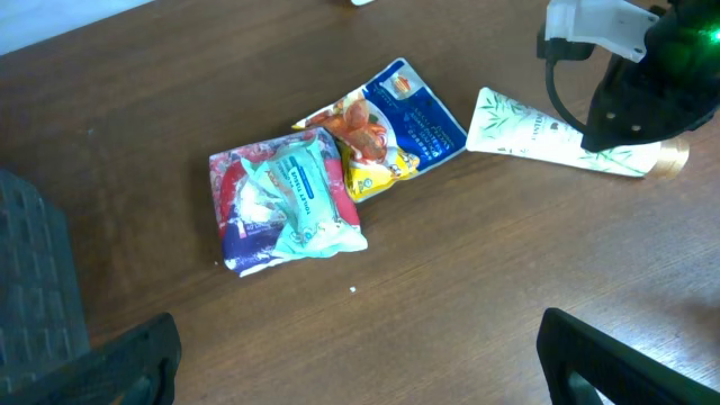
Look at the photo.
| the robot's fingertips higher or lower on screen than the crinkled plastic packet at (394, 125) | lower |
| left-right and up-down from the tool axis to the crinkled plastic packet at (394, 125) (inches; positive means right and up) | [1.5, -1.3] |
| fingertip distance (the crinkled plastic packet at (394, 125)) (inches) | 13.8 |
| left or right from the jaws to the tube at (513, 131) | right |
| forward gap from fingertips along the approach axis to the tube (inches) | 12.6 |
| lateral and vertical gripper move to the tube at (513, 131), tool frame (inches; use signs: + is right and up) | [6.5, -1.2] |
